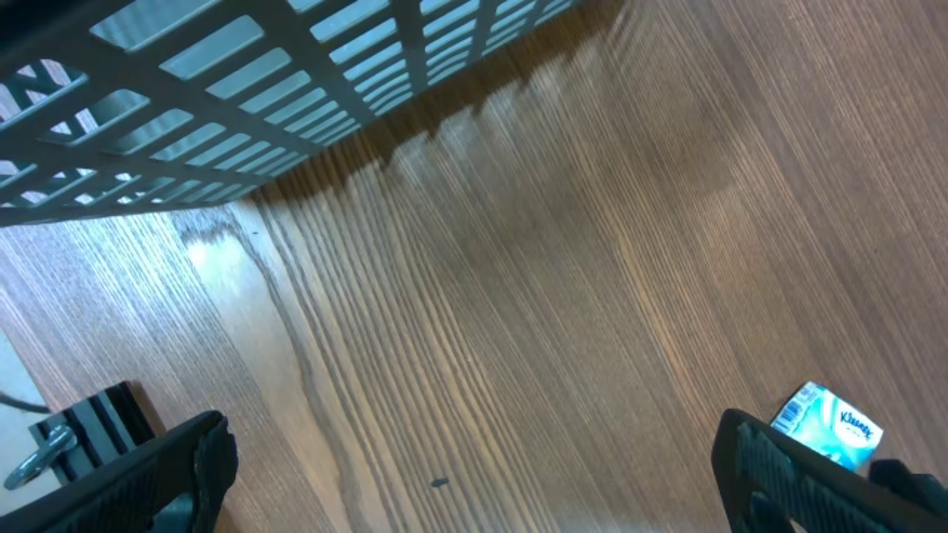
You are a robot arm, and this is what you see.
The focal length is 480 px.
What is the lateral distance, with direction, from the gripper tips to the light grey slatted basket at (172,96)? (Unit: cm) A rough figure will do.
Looks like 9 centimeters left.
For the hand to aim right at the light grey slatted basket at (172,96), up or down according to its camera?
Up, toward the light grey slatted basket at (172,96).
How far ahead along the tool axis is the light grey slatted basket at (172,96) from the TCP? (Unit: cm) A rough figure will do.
Around 7 centimeters forward.
